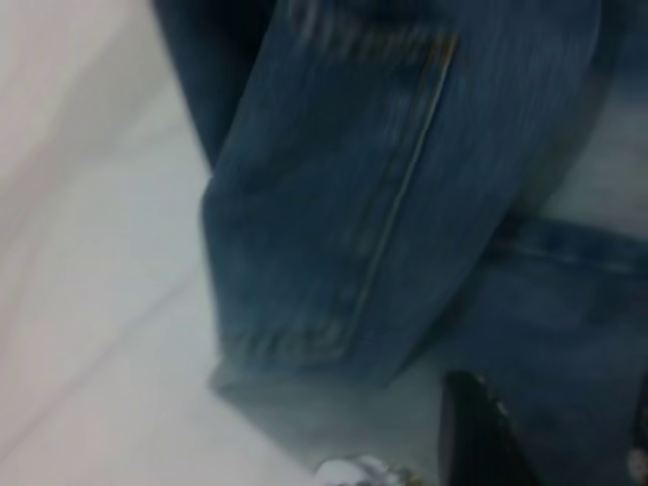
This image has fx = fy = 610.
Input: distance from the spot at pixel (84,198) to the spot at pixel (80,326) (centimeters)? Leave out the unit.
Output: 7.7
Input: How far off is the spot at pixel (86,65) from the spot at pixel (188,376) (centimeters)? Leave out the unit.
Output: 22.7
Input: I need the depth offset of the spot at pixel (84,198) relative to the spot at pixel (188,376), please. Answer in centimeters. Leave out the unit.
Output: 6.4
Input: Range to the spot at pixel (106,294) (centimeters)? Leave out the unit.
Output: 33.1
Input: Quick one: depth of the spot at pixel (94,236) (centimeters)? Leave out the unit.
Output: 34.8
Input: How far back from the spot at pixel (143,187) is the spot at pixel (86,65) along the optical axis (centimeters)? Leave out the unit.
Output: 5.5
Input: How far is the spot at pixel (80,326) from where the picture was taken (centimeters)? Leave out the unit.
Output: 33.0
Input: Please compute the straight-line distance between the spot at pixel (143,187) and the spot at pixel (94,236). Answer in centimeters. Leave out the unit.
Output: 3.8
